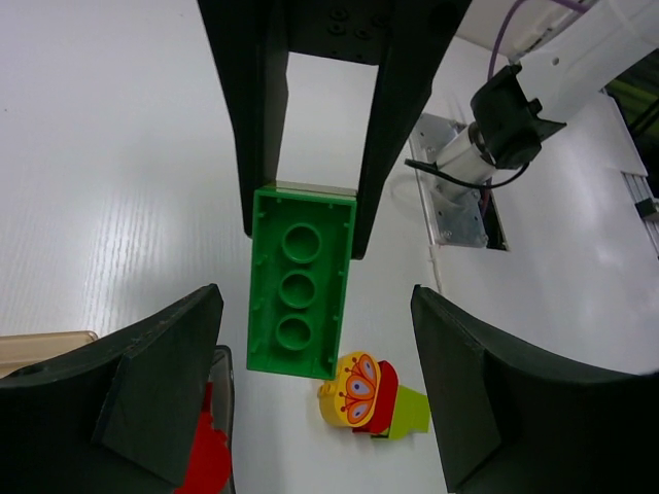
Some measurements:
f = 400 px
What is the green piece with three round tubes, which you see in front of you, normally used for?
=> It is a toy brick used for snapping together with other bricks to build things.
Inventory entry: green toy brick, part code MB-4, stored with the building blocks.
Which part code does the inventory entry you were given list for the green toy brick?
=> The part code listed is MB-4.
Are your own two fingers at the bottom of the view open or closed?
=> Open, spread apart.
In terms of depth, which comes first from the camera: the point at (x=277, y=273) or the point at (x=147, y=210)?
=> point at (x=277, y=273)
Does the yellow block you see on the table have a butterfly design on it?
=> Yes, it does.
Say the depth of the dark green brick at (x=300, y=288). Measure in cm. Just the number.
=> 13.7
